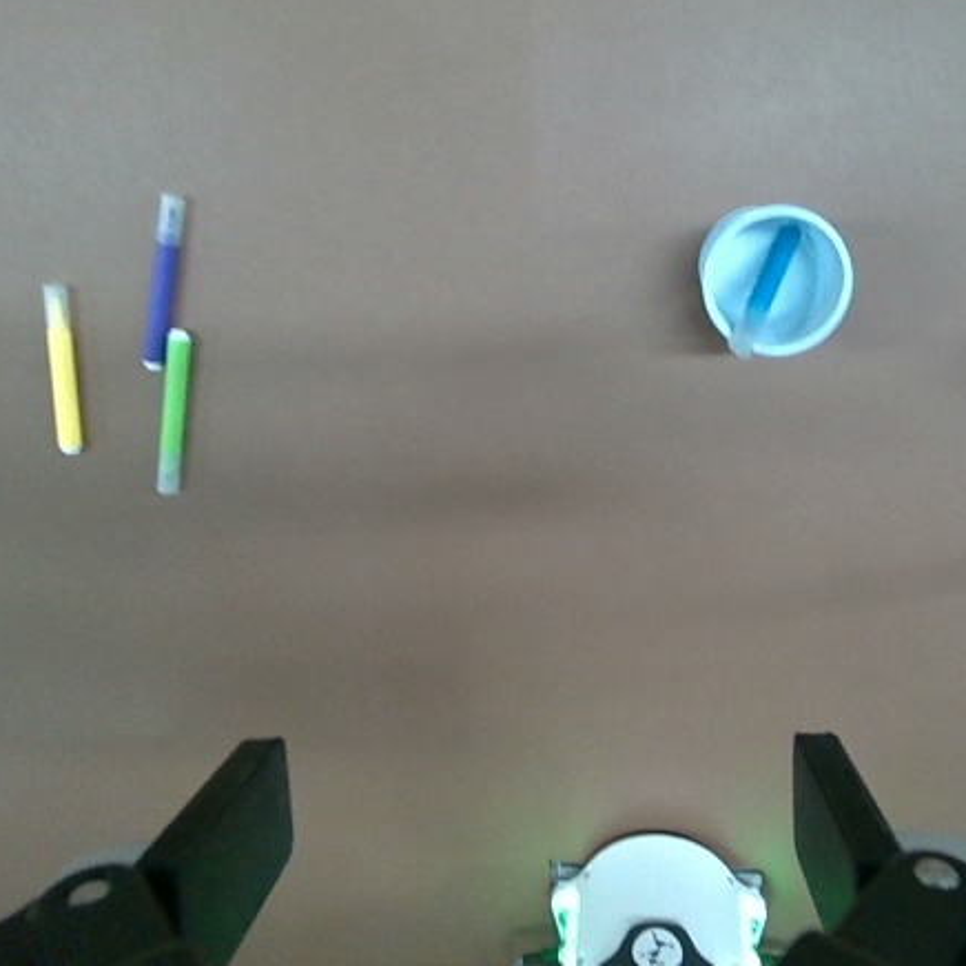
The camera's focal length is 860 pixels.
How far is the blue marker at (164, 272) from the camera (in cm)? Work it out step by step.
True size: about 13.1 cm
Endpoints: (153, 369), (174, 195)
Size in the image = sqrt((174 - 153)^2 + (369 - 195)^2) = 175 px
Depth = focal length * true size / size in the image = 860 * 13.1 / 175 = 64.4 cm
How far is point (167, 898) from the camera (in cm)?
11.1
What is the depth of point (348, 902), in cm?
78.8
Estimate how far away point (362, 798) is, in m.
0.76
